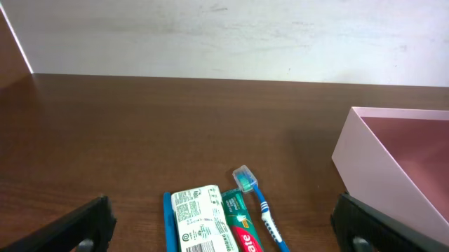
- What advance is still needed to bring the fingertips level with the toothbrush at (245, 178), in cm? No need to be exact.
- About 17 cm
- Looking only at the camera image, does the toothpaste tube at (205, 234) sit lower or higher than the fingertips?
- Lower
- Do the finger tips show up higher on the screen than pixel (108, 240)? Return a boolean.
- True
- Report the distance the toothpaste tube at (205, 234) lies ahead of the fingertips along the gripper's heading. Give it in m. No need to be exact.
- About 0.08 m
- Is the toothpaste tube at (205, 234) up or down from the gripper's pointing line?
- Down
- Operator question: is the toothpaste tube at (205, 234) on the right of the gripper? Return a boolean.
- False
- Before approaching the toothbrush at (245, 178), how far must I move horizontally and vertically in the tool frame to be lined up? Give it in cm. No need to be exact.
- 3 cm right and 12 cm down
